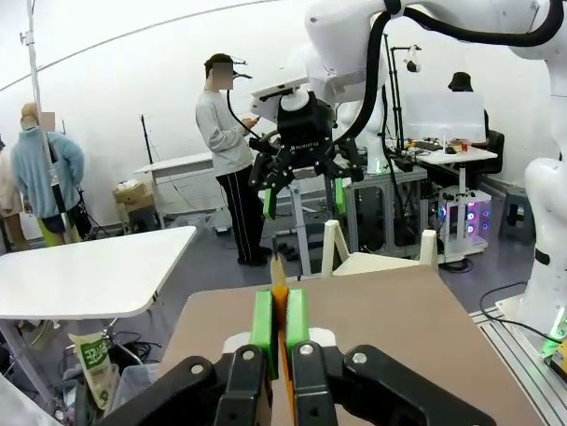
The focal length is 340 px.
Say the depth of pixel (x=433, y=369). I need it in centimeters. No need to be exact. 47 centimeters
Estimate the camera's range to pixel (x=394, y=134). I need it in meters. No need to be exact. 2.55 meters
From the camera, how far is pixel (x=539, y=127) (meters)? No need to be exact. 2.64 meters
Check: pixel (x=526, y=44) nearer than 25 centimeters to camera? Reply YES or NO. NO
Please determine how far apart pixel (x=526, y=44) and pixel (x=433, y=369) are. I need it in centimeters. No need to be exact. 53 centimeters
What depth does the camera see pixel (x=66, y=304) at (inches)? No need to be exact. 32 inches
